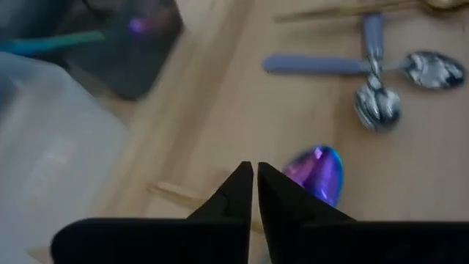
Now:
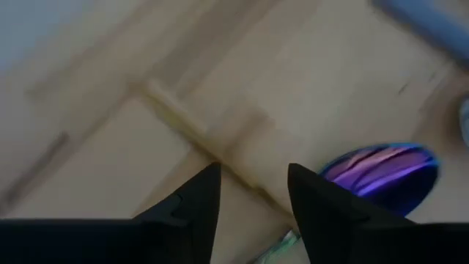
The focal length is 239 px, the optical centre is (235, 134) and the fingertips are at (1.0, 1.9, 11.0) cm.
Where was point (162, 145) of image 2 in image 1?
[175, 216]
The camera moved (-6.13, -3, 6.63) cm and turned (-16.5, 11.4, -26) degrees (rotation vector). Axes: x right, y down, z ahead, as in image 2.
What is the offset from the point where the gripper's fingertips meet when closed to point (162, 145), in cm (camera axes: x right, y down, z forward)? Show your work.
In image 1: (175, 216)
Lens distortion: small
Corrected for the turn = (175, 216) rotated by (16.5, -11.4, 26) degrees = (109, 103)
Parallax in x = 109 - 162 = -53 px
Pixels from centre = 109 - 235 = -126 px
Depth = (focal length × move right - pixels from centre × move ahead) / parallax = (239 × (-6.13) - (-126) × 6.63) / (-53) = (-1465.07 - (-835.38)) / (-53) = -629.69 / (-53) = 11.9 cm
Right of the camera = (x - centre x) × depth / focal length = (162 - 235) × 11.9 / 239 = -3.6 cm
Down from the camera = (y - centre y) × depth / focal length = (145 - 134) × 11.9 / 239 = 0.5 cm
Offset = (right, down, depth) - fingertips = (-3.6, 0.5, 11.9) - (1.0, 1.9, 11.0) = (-4.6, -1.4, 0.9) cm
Between the fingers? maybe
